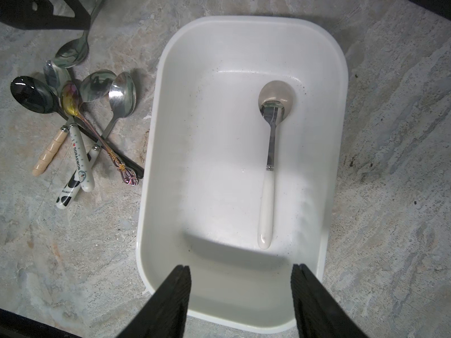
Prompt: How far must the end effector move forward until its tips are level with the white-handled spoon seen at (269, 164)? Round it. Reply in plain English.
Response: Along the tool axis, the white-handled spoon seen at (269, 164) sits beyond the tool tip by 13 centimetres.

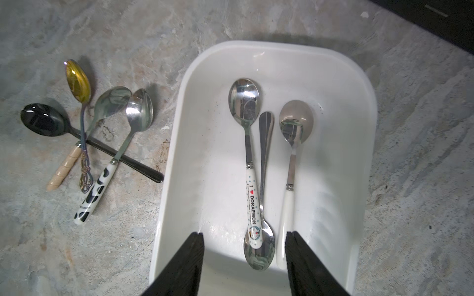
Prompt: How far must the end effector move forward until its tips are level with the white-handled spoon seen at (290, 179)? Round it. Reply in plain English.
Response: Along the tool axis, the white-handled spoon seen at (290, 179) sits beyond the tool tip by 9 centimetres.

